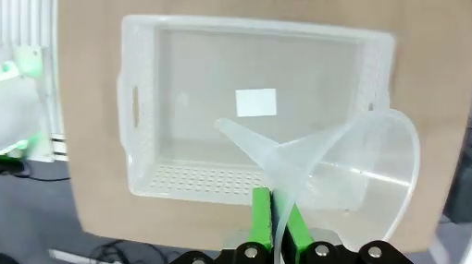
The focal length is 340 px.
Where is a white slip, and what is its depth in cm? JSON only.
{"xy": [255, 101], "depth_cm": 42.9}
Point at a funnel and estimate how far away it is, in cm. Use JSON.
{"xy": [355, 163], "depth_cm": 18.1}
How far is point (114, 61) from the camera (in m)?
0.410
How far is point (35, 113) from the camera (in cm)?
53.8
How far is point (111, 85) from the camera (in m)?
0.419
